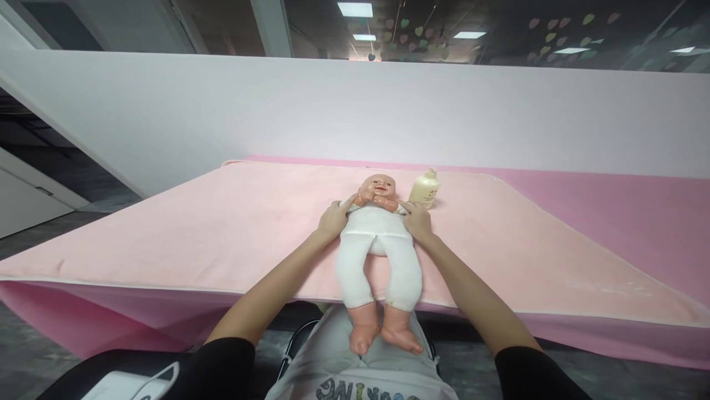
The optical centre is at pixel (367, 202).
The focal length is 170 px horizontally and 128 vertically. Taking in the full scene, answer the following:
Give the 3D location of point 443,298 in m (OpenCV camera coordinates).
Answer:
(0.134, 0.226, 0.306)

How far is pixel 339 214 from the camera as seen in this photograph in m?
0.422

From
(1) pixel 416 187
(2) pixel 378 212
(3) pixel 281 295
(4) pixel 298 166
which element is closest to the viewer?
(3) pixel 281 295

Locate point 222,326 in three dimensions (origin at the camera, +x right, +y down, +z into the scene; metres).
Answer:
(-0.190, 0.215, 0.224)

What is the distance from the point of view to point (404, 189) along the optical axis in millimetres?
640

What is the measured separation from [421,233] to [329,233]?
0.204m

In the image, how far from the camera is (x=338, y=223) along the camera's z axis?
40.8cm

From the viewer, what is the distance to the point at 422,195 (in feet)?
1.657

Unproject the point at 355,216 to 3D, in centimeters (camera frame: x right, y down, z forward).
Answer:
(-3.1, 5.2, 43.1)

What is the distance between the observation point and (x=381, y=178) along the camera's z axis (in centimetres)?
51.0

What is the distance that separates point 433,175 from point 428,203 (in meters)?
0.115

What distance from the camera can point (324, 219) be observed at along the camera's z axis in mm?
414

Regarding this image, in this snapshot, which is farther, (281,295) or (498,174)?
(498,174)

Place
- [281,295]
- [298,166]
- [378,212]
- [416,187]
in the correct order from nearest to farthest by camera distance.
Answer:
[281,295], [378,212], [416,187], [298,166]

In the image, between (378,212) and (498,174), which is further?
(498,174)

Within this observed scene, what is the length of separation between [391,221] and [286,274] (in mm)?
247

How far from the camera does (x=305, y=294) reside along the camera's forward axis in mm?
306

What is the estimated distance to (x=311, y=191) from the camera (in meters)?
0.628

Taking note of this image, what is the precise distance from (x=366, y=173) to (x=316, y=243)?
19.39 inches

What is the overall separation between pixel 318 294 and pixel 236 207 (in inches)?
17.36

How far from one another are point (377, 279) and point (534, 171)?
3.372 feet

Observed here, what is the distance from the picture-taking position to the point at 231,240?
412 millimetres
